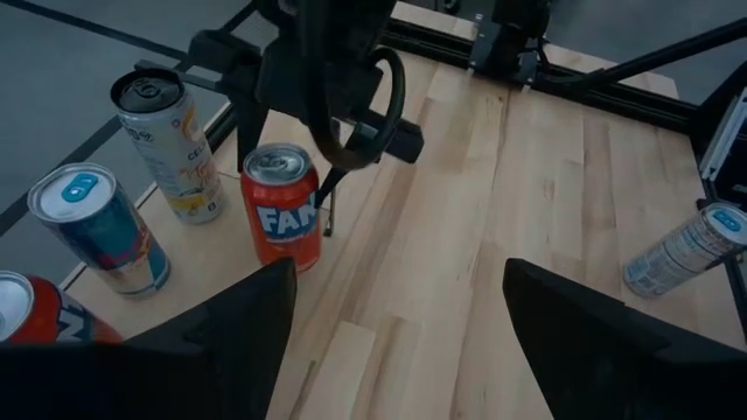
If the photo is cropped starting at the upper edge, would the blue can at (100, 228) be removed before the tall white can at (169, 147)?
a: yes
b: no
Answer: b
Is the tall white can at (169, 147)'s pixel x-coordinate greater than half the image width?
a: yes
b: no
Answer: b
